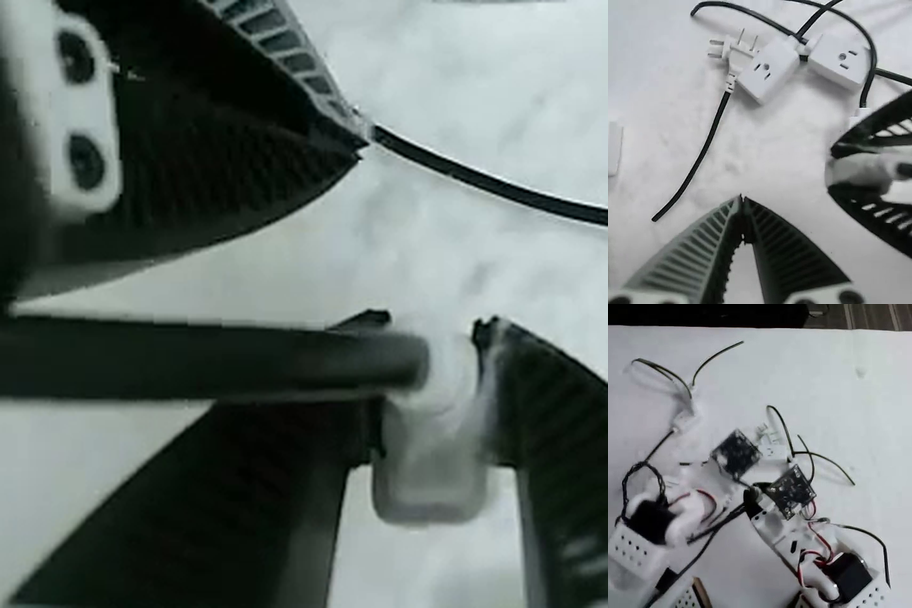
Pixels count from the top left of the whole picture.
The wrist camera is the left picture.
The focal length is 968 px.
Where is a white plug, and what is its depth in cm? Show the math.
Location: (424, 455)
Endpoints: (381, 427), (487, 430)
Size in pixels = √((487 - 381)² + (430 - 427)²) = 106 px
Real size ≈ 1.3 cm
Depth = focal length · real size / size in pixels = 968 · 1.3 / 106 = 11.9 cm
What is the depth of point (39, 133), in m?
0.084
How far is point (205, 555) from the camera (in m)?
0.086
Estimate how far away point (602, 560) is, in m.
0.086
